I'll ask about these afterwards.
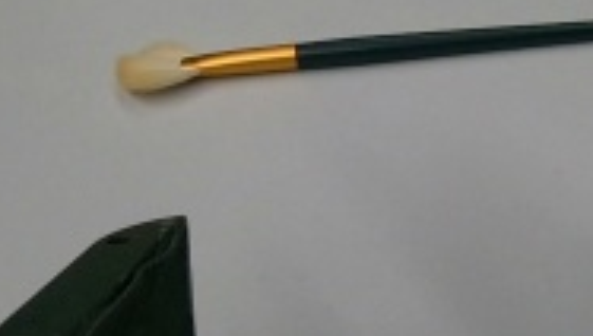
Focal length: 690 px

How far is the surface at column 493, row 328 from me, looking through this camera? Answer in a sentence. The scene depth at the surface at column 493, row 328 is 0.144 meters.
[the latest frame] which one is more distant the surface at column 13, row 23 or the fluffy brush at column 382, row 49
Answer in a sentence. Comparing the surface at column 13, row 23 with the fluffy brush at column 382, row 49, the object at greater depth is the surface at column 13, row 23.
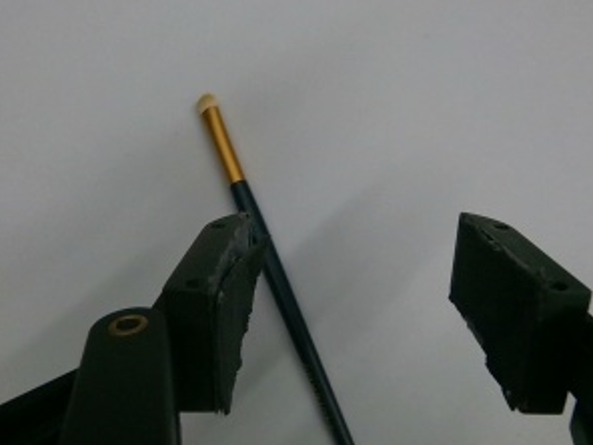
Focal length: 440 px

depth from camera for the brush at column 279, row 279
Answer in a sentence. The range from the camera to the brush at column 279, row 279 is 0.161 meters.
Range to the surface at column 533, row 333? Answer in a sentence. The camera's distance to the surface at column 533, row 333 comes out to 0.071 meters.
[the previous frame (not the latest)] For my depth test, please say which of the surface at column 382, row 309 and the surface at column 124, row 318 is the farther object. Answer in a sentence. Checking the surface at column 382, row 309 against the surface at column 124, row 318, the farther from the camera turns out to be the surface at column 382, row 309.
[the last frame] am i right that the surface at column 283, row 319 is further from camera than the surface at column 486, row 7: No.
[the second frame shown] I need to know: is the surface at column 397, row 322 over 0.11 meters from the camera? Yes.
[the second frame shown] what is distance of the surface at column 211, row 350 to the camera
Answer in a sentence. The surface at column 211, row 350 appears at a camera distance of 0.074 meters.
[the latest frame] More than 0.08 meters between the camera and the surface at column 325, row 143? Yes.
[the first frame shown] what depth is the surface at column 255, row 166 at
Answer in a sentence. The depth of the surface at column 255, row 166 is 0.189 meters.
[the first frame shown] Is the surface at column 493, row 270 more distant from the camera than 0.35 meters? No.
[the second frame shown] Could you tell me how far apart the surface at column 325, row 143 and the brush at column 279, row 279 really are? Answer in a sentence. A string stretched from the surface at column 325, row 143 to the brush at column 279, row 279 would measure 0.062 meters.
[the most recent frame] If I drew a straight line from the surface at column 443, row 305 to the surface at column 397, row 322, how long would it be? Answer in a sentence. The real-world distance between the surface at column 443, row 305 and the surface at column 397, row 322 is approximately 0.019 meters.
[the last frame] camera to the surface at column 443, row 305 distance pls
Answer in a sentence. Seen from the camera, the surface at column 443, row 305 lies at a depth of 0.163 meters.
